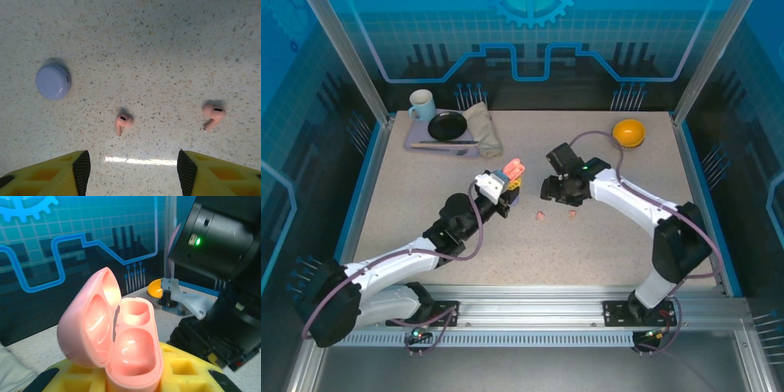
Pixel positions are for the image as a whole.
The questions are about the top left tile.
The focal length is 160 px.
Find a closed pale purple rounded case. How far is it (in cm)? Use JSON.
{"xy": [53, 81], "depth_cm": 20.8}
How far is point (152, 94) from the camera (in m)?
0.20
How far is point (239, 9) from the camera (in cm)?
15.8
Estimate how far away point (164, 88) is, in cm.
19.0
